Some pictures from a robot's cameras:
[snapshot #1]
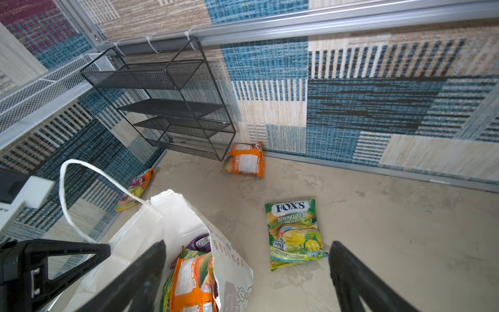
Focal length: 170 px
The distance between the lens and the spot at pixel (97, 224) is 25.1 inches.
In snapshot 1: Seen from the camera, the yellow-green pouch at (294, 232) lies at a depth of 16.7 inches.
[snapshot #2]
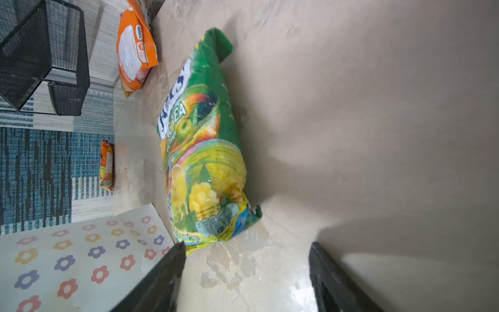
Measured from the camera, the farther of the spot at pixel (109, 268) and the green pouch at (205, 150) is the spot at pixel (109, 268).
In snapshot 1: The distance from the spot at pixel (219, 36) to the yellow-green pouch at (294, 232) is 17.8 inches.
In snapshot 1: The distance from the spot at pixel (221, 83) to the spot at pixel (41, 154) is 21.3 inches.
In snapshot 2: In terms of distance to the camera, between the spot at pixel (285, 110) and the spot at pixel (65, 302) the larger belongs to the spot at pixel (65, 302).
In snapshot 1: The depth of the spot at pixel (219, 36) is 14.9 inches.
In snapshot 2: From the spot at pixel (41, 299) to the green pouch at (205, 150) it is 7.6 inches.
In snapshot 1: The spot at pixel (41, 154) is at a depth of 19.4 inches.
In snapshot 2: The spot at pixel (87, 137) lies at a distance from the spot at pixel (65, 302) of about 24.7 inches.
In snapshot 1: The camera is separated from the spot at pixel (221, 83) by 21.0 inches.
